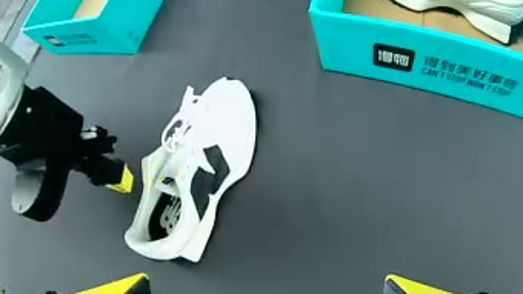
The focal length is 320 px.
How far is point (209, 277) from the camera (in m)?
0.463
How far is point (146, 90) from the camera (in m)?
0.586
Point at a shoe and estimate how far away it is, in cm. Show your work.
Position in the image: (199, 162)
Edges: (155, 149), (228, 189)
Span in the image = √((228 - 155)² + (189 - 149)²) = 83 px
Real span ≈ 12.1 cm
Distance from the camera = focal length × real span / span in the image = 320 × 12.1 / 83 = 46.7 cm
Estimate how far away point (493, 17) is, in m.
0.392
